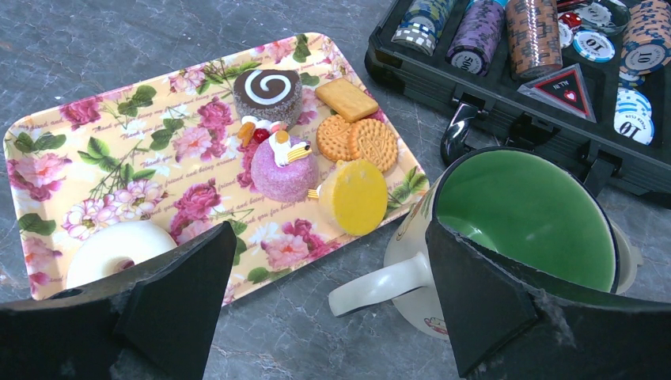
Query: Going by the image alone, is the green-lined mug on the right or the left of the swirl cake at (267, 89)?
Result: right
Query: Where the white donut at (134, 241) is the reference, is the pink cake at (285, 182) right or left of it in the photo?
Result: right
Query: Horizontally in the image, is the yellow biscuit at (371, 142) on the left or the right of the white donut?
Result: right
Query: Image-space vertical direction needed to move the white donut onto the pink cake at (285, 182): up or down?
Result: up
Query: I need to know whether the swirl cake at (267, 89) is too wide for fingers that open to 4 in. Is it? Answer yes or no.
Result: no
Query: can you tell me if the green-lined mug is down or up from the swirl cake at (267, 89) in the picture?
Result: down
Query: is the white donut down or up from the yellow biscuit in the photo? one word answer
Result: down
